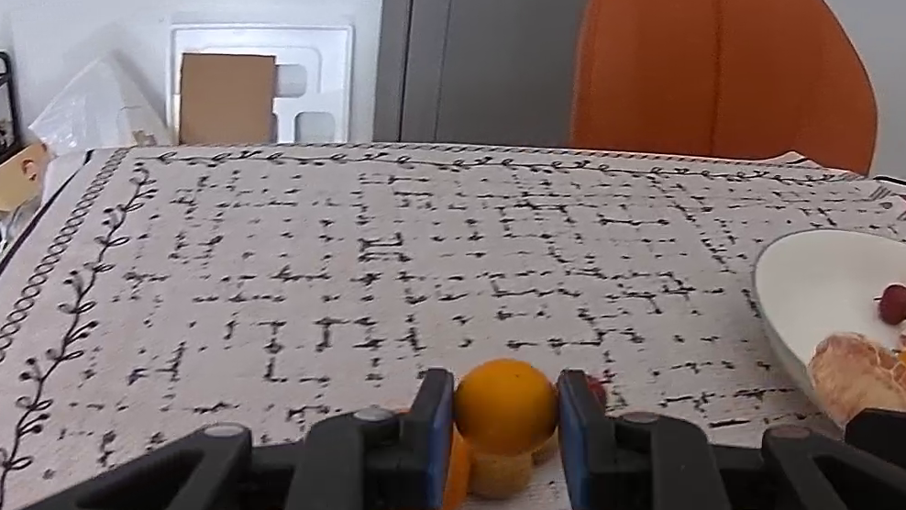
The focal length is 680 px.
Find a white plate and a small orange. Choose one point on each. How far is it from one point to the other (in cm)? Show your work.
White plate: pixel (819, 284), depth ≈ 38.0 cm
Small orange: pixel (503, 400), depth ≈ 14.0 cm
Difference across the image ≈ 18.7 cm
Depth difference = 38.0 - 14.0 = 24.0 cm
Straight-line distance = √(difference across the image² + depth difference²) = √(18.7² + 24.0²) = 30.4 cm
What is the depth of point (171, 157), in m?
0.454
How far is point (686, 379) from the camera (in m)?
0.319
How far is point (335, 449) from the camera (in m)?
0.089
